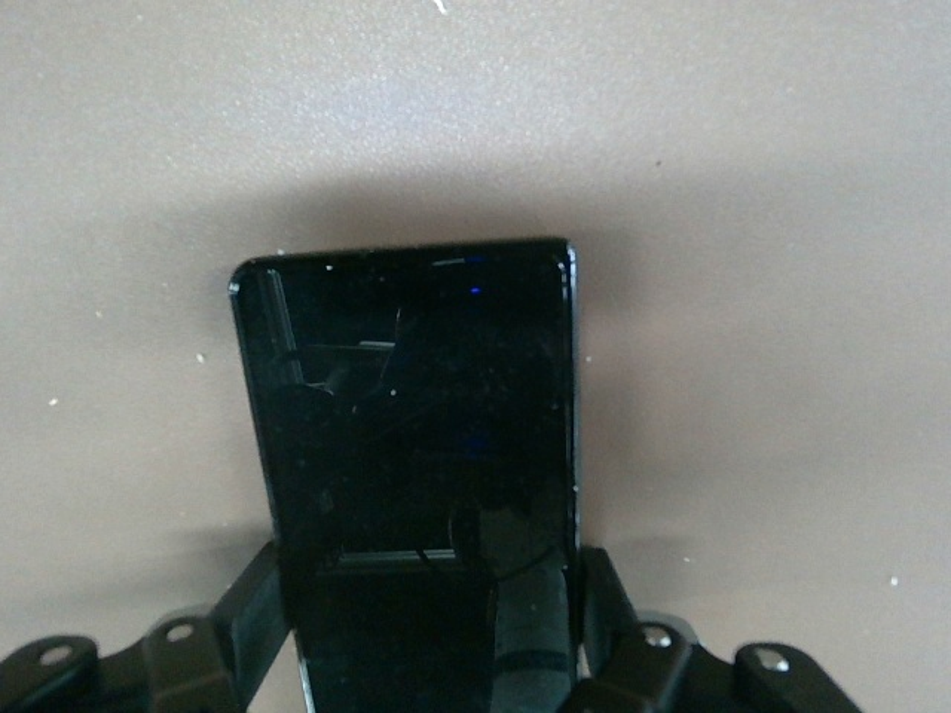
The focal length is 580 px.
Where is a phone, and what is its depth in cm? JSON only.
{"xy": [410, 372], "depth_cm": 11.9}
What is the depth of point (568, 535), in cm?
12.9
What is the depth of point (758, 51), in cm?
11.4
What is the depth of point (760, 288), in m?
0.128
